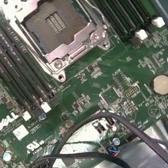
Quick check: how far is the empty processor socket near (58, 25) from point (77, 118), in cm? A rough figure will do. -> My estimate is 10 centimetres.
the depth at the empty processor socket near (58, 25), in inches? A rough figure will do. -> About 9 inches.
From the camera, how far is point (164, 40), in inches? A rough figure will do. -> Roughly 10 inches.
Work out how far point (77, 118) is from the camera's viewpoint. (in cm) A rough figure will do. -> About 23 centimetres.
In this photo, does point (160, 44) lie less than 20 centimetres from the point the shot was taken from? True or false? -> False
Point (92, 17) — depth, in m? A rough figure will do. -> The depth is 0.23 metres.
